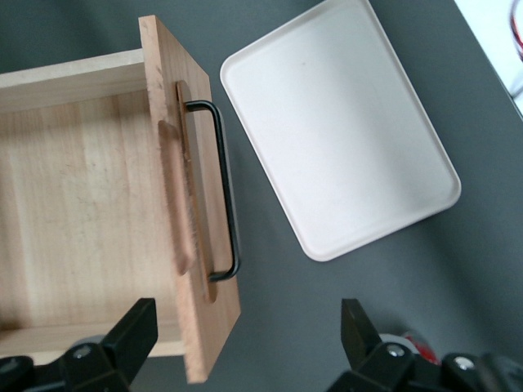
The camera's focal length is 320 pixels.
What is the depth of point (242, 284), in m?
0.56
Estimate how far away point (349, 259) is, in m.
0.53
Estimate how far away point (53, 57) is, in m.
0.59
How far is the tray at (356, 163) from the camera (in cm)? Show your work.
Actual size: about 39.2 cm
Edge pixels: (286, 24), (390, 232)
Apparent size = sqrt((390 - 286)^2 + (232 - 24)^2) = 233 px
Depth = focal length * actual size / apparent size = 320 * 39.2 / 233 = 53.8 cm
